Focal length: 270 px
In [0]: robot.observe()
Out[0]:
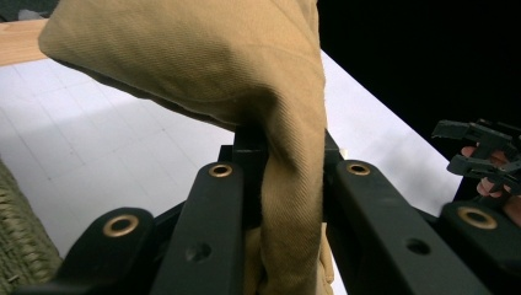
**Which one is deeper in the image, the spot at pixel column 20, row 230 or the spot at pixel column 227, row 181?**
spot at pixel column 20, row 230

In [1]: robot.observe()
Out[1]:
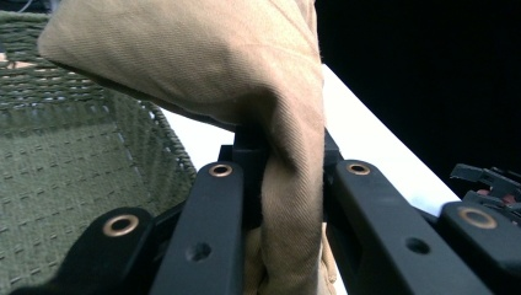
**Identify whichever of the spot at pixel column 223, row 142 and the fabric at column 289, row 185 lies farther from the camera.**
spot at pixel column 223, row 142

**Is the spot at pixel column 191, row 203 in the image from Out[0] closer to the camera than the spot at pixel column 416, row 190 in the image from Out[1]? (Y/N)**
Y

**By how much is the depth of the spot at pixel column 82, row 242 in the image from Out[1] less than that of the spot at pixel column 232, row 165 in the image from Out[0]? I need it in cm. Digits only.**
3

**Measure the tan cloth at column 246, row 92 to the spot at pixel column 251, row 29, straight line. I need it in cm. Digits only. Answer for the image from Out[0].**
2

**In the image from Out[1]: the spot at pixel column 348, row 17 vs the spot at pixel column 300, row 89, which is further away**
spot at pixel column 348, row 17

